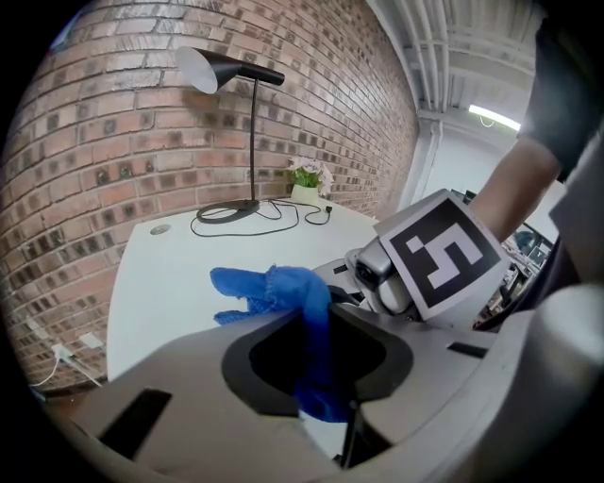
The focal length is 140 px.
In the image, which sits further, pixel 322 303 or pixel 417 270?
pixel 322 303

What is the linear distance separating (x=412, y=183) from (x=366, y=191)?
219.2 cm

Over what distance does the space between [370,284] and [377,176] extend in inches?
62.55

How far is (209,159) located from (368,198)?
1.411 m

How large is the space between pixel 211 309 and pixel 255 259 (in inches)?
4.68

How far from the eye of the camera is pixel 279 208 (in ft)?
1.695

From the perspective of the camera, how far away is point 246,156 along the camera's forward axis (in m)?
0.438

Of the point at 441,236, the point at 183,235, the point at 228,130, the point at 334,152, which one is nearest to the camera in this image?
the point at 441,236

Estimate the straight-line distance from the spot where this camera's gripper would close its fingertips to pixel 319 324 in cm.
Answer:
2.1

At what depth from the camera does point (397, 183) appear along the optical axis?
2194 millimetres

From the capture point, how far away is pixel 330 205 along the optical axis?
0.672m

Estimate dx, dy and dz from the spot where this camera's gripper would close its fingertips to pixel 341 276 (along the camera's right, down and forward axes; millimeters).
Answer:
(18, -14, 19)

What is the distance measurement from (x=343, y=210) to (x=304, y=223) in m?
0.258

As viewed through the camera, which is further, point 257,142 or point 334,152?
point 334,152

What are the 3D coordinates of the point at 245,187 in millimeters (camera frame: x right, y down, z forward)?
(-258, -182, 490)

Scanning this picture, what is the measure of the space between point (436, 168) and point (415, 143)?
684 millimetres

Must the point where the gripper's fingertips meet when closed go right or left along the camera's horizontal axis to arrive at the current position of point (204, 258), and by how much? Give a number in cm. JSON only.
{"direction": "left", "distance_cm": 21.1}

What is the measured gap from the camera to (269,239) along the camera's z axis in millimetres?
324

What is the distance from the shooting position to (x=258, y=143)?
1.466 feet

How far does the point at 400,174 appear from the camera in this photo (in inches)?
84.83

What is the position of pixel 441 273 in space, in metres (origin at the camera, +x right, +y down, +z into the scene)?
(0.072, 0.022, 0.063)

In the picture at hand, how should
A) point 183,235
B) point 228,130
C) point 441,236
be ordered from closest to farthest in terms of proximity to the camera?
point 441,236 < point 183,235 < point 228,130

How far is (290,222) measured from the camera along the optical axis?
42.6 cm

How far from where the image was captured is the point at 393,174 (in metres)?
1.805

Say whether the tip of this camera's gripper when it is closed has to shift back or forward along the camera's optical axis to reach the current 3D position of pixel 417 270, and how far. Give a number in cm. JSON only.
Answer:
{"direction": "back", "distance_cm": 3.6}

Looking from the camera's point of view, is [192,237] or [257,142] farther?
[257,142]

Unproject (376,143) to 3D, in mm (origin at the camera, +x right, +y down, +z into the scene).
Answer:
(553, -821, 1081)
